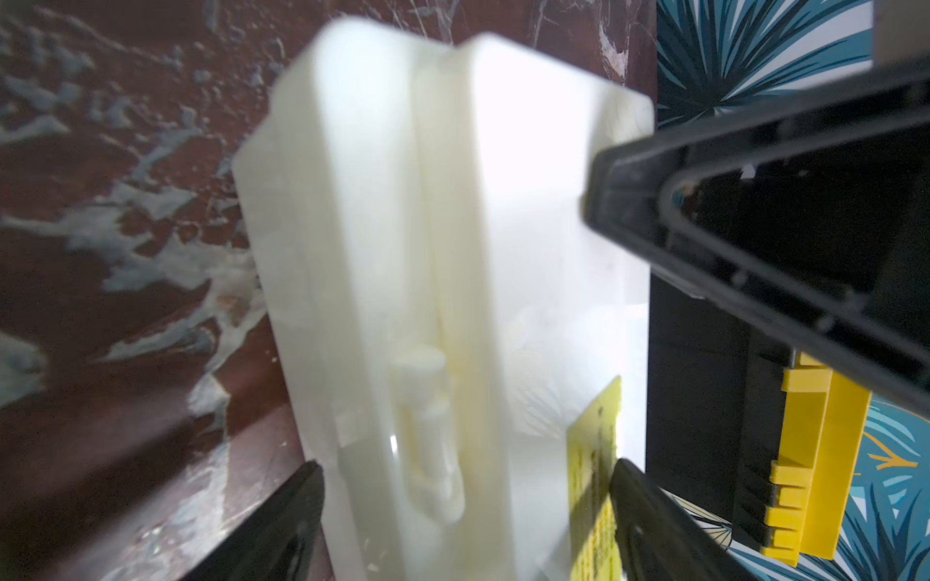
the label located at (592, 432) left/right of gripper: Right.
